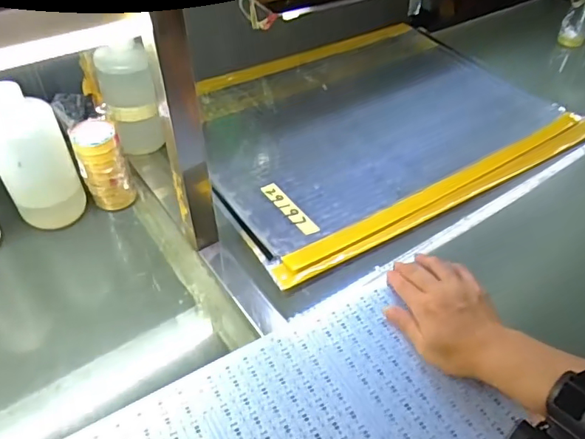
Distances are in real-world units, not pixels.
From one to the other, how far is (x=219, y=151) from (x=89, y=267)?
231 mm

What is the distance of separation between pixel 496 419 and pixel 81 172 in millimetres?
516

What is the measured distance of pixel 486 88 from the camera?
0.870 m

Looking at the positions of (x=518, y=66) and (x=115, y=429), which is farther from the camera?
(x=518, y=66)

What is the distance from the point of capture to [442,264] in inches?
20.63

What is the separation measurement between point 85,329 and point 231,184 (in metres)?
0.292

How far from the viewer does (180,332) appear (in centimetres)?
53.0

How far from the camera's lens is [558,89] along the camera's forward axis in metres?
1.123

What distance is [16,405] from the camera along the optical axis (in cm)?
47.8

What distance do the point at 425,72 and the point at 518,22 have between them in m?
0.521

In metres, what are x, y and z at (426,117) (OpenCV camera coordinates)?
(0.215, -0.163, 0.807)

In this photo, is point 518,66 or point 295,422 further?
point 518,66

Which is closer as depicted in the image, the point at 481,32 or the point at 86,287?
the point at 86,287

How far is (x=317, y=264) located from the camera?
58.1 centimetres

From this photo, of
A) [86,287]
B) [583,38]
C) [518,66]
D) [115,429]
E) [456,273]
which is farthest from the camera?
[518,66]

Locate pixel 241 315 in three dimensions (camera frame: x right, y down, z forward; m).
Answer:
(-0.052, 0.101, 0.539)

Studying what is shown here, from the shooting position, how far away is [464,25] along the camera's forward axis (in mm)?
1364

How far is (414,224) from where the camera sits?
62.9 centimetres

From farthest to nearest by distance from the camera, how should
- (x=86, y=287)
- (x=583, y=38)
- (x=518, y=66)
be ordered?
(x=518, y=66), (x=583, y=38), (x=86, y=287)

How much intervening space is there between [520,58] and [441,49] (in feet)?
1.412

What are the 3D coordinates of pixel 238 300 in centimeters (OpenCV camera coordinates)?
(-5.7, 8.7, 55.4)

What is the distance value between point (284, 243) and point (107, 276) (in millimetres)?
271

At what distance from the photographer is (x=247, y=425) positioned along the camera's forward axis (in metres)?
0.453
